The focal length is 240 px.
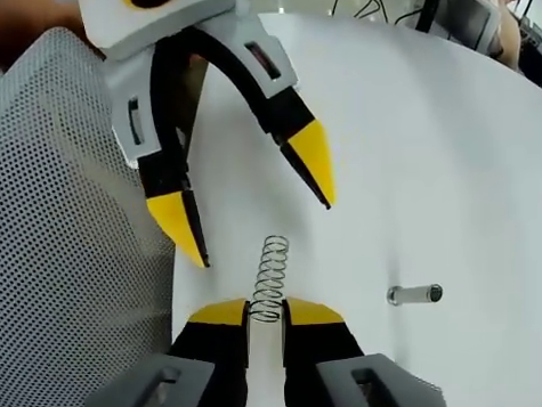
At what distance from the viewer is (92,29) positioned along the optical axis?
0.058 meters

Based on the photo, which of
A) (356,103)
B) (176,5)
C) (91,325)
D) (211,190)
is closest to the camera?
(176,5)

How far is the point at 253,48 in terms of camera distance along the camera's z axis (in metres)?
0.108

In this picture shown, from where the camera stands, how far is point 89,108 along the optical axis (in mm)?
137

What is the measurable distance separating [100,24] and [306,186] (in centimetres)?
18.9

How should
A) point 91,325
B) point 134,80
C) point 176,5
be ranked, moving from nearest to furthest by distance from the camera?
point 176,5 < point 134,80 < point 91,325

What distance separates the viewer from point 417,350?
0.491 feet

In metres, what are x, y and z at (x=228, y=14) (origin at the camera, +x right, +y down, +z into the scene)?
(-0.021, -0.100, 0.098)

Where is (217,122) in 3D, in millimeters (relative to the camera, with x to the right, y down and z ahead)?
(-56, -85, 240)

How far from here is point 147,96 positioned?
0.335 feet

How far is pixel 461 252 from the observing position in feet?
0.589

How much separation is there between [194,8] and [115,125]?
7.2 centimetres

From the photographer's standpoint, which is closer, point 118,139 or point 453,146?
point 118,139

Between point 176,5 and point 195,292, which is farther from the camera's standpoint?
point 195,292

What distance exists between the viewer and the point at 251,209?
202mm

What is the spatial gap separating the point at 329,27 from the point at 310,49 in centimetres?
9.1

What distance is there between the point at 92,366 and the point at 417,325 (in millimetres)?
267

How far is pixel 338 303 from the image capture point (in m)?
0.171

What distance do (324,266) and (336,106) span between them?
6.68 inches

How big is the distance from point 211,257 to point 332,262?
9.7 centimetres

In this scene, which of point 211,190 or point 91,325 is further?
point 211,190

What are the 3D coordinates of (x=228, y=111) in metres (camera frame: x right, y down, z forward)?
(-0.045, -0.100, 0.245)

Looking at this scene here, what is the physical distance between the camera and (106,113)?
0.505 ft
